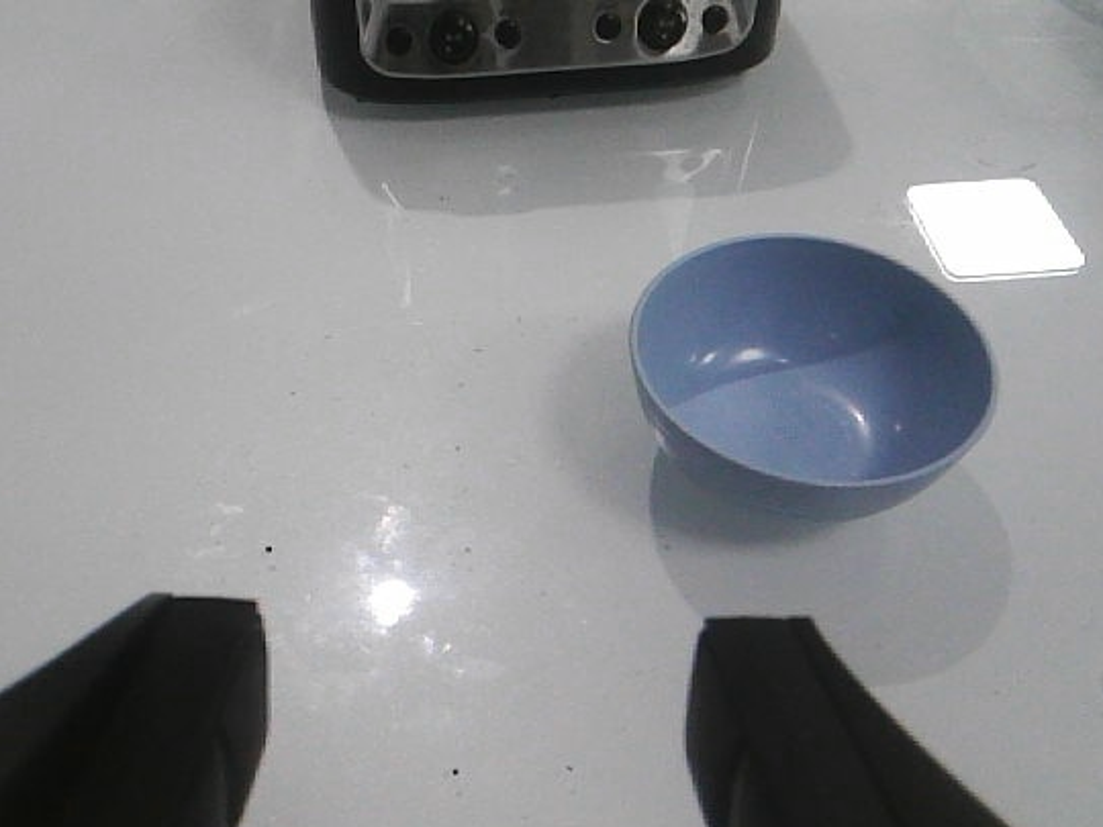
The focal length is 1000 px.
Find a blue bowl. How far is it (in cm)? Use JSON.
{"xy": [818, 382], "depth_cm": 43.4}
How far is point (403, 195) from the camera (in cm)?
53.7
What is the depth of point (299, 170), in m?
0.554
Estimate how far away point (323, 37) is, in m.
0.558
